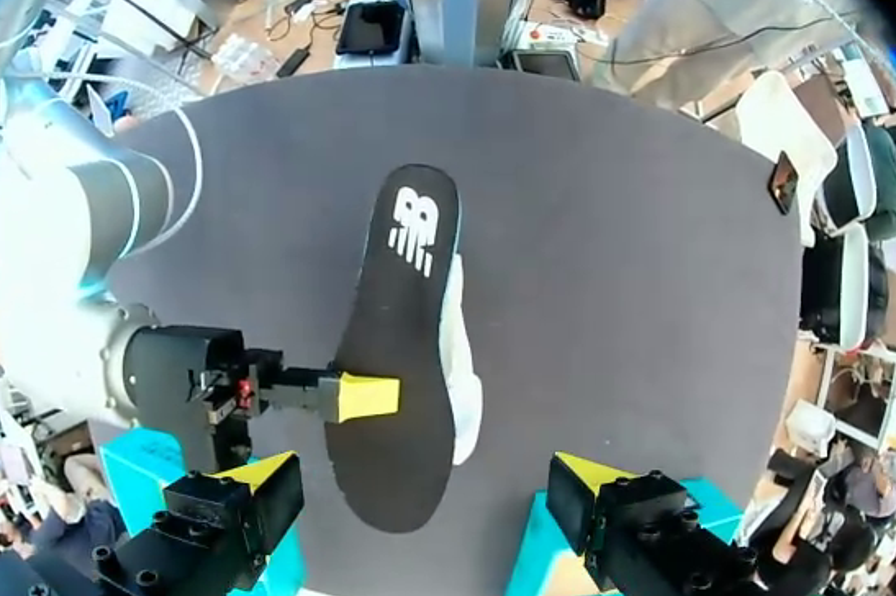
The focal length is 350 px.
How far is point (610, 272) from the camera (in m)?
0.437
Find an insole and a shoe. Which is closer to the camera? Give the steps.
Insole: at (400, 352), depth ~ 21.7 cm
Shoe: at (467, 370), depth ~ 39.1 cm
Comparison: 21.7 < 39.1
Closer to the camera: insole
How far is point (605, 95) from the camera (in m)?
0.399
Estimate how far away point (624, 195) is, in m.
0.420
